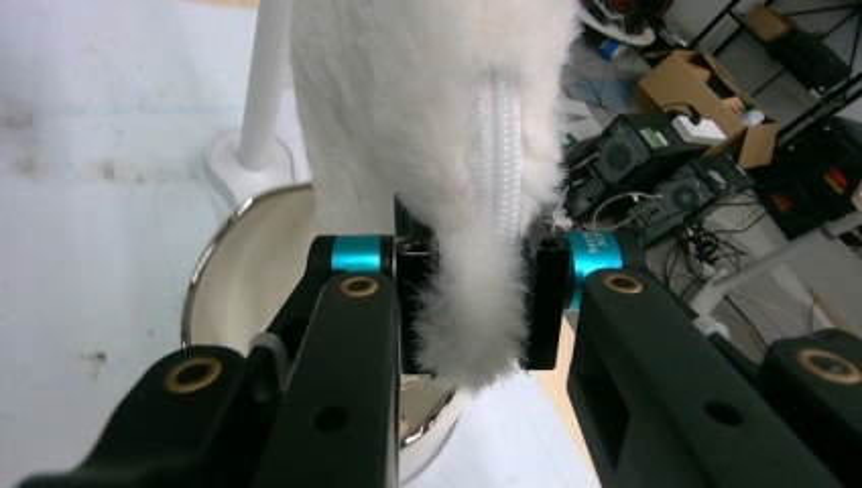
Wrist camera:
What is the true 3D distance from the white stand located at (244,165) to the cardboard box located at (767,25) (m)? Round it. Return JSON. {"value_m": 3.04}
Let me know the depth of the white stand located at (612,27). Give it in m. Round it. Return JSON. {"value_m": 2.31}
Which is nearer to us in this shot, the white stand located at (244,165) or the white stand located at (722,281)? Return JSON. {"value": "white stand located at (244,165)"}
